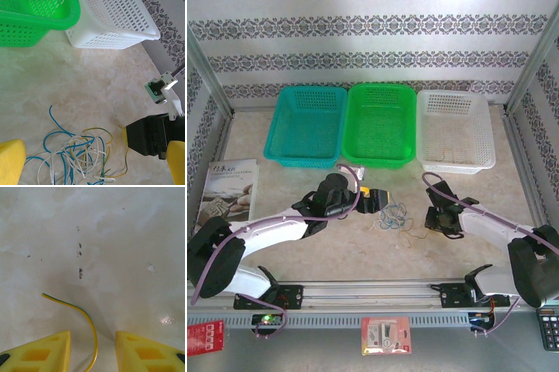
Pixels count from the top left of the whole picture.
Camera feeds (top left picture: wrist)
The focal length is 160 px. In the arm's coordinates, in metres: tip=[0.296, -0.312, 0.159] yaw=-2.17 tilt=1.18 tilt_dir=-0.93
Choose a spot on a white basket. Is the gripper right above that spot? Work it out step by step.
White basket: at (117, 30)
Going straight down, the gripper lands at: (23, 172)
Offset right in the picture ≈ 0.066 m
Offset up in the picture ≈ 0.211 m
Picture right, in the arm's axes = (cos(yaw), sin(yaw)) = (cos(-2.17), sin(-2.17)) = (-0.564, -0.826)
Picture up, in the arm's axes = (-sin(yaw), cos(yaw)) = (0.826, -0.564)
Move = offset right · picture right + offset up · picture up = 0.066 · (-0.564, -0.826) + 0.211 · (0.826, -0.564) = (0.137, -0.174) m
Target = tip + move = (0.296, -0.312) + (0.137, -0.174) = (0.433, -0.486) m
Distance to move = √(0.137² + (-0.174)²) = 0.221 m
Lined up (within 0.02 m)? 0.221 ≥ 0.02, so no
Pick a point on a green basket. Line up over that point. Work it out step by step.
Green basket: at (18, 30)
Going straight down, the gripper lands at: (23, 172)
Offset right in the picture ≈ -0.066 m
Offset up in the picture ≈ 0.151 m
Picture right, in the arm's axes = (cos(yaw), sin(yaw)) = (cos(-2.17), sin(-2.17)) = (-0.564, -0.826)
Picture up, in the arm's axes = (-sin(yaw), cos(yaw)) = (0.826, -0.564)
Move = offset right · picture right + offset up · picture up = -0.066 · (-0.564, -0.826) + 0.151 · (0.826, -0.564) = (0.162, -0.031) m
Target = tip + move = (0.296, -0.312) + (0.162, -0.031) = (0.458, -0.343) m
Distance to move = √(0.162² + (-0.031)²) = 0.165 m
Already lined up (within 0.02 m)? 0.165 ≥ 0.02, so no
